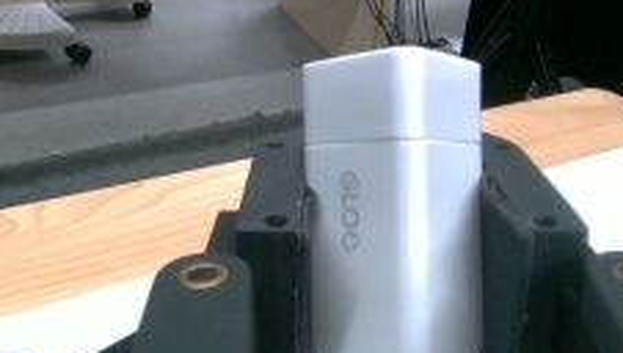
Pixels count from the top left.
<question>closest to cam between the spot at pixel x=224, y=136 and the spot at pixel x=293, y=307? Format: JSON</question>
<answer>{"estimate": "spot at pixel x=293, y=307"}</answer>
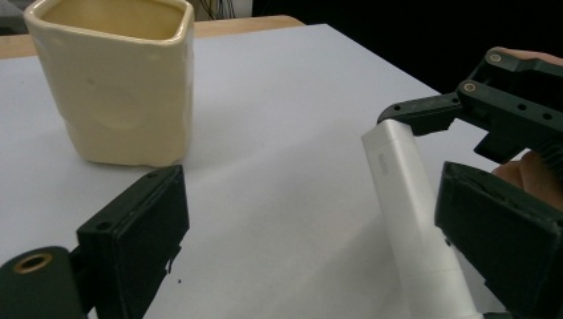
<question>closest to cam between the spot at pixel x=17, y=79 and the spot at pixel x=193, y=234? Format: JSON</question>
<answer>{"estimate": "spot at pixel x=193, y=234"}</answer>
